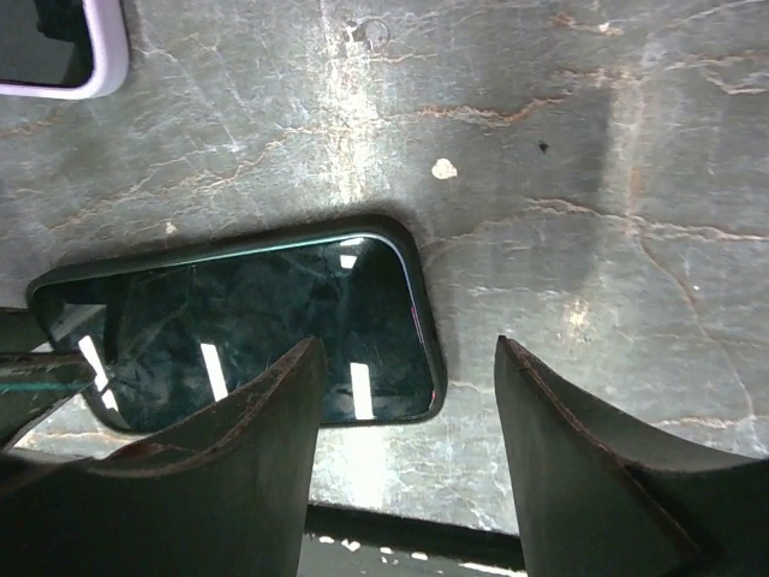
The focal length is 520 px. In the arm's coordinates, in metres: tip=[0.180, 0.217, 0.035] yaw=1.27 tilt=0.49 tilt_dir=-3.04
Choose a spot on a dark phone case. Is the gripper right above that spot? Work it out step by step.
Dark phone case: pixel (377, 225)
Going straight down, the gripper lands at: (423, 316)
Gap right in the image ≈ -0.015 m
Gap up in the image ≈ 0.030 m
Image right, in the arm's axes = (cos(yaw), sin(yaw)) = (cos(1.27), sin(1.27)) = (0.296, 0.955)
Image up, in the arm's axes = (-sin(yaw), cos(yaw)) = (-0.955, 0.296)
Move = gap right * image right + gap up * image up = -0.015 * (0.296, 0.955) + 0.030 * (-0.955, 0.296) = (-0.033, -0.005) m
Goal = tip + move = (0.180, 0.217) + (-0.033, -0.005) = (0.147, 0.212) m
Length of the move = sqrt((-0.033)^2 + (-0.005)^2) = 0.033 m
Lined up (within 0.02 m)? 0.033 >= 0.02, so no
